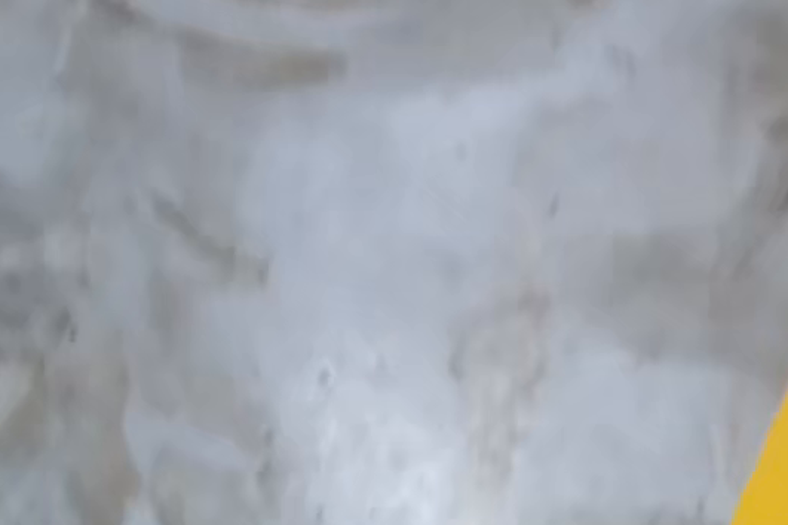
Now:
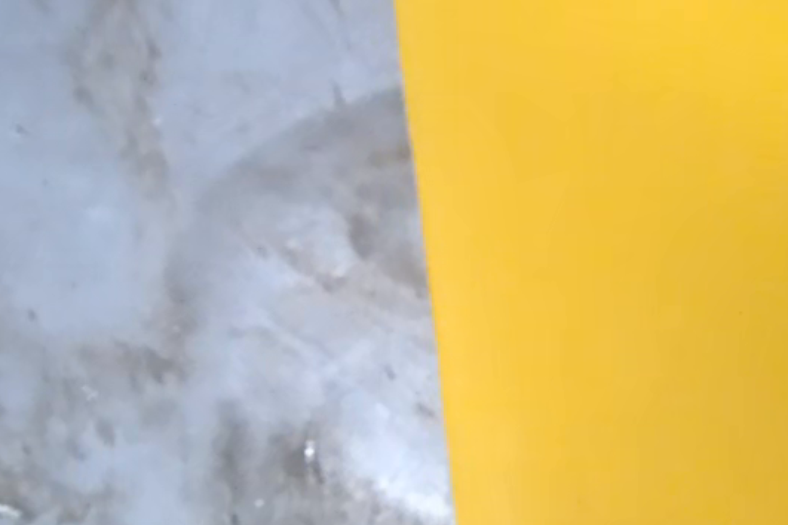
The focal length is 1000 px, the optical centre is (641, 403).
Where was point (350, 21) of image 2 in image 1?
[740, 457]
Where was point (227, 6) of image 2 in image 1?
[629, 378]
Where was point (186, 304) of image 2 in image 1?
out of view
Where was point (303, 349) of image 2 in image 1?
out of view
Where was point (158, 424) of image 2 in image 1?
out of view
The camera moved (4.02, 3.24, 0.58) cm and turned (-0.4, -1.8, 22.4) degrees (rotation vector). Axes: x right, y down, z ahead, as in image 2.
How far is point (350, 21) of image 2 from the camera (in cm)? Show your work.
Match in image 1: (740, 457)
Lens distortion: small, but non-square pixels can throw off triangulation
Depth ~ 9.1 cm
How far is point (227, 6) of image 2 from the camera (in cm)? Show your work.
Match in image 1: (629, 378)
Lens distortion: small, but non-square pixels can throw off triangulation
Depth ~ 9.5 cm
